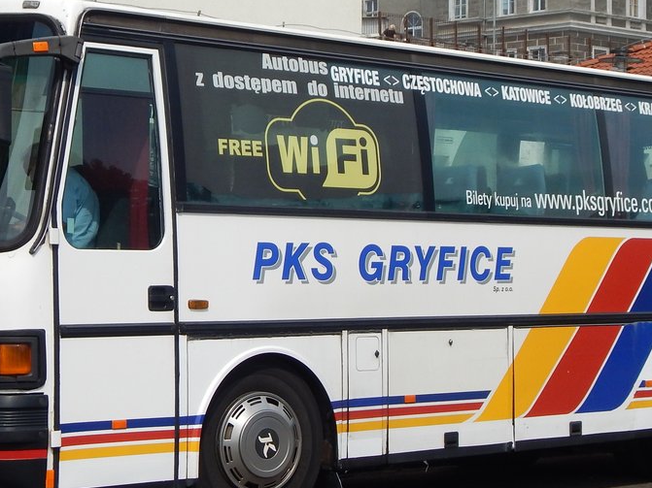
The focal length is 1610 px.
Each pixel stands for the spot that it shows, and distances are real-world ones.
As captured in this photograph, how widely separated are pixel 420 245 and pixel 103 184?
271cm

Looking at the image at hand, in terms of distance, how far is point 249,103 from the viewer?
10.3 metres

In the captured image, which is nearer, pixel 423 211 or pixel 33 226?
pixel 33 226

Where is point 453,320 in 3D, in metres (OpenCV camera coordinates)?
(0.90, 0.54, 11.40)

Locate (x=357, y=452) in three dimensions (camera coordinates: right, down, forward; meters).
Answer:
(0.20, 1.38, 10.65)

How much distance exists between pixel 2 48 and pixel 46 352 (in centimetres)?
172

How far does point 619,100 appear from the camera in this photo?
1309cm

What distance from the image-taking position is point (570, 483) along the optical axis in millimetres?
13326

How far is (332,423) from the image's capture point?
10.5 m

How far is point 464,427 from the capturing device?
11.4 metres

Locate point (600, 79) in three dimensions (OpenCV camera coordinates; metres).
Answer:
(2.21, -1.33, 12.99)

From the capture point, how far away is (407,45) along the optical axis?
11.5 m

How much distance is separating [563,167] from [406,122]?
1698 millimetres

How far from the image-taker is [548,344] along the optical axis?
12057 millimetres

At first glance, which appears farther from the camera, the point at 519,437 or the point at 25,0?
the point at 519,437

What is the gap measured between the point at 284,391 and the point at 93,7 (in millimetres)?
2695

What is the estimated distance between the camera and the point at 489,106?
12.0 m

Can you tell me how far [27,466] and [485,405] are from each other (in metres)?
3.94

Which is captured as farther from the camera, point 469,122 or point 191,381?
point 469,122

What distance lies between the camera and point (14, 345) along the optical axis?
879cm

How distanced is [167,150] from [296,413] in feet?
6.28
